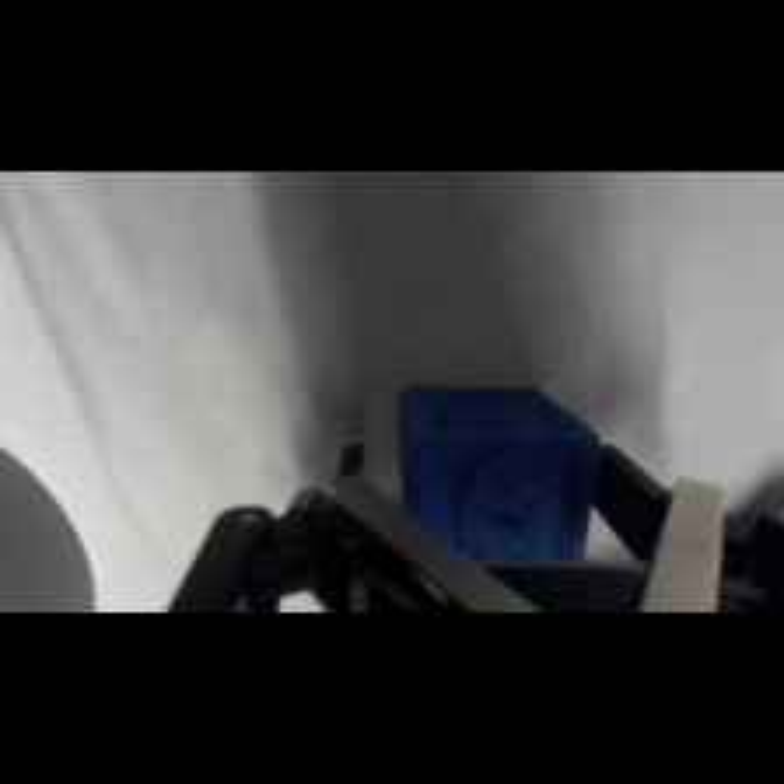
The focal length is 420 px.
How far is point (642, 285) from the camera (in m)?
0.160
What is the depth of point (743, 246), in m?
0.156
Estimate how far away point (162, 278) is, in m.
0.160
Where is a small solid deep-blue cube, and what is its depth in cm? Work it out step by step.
Pixel: (495, 474)
Opposite edges: (404, 476), (593, 476)
Size in the image = 593 - 404 = 189 px
True size ≈ 5.7 cm
Distance = focal length · true size / size in the image = 420 · 5.7 / 189 = 12.7 cm
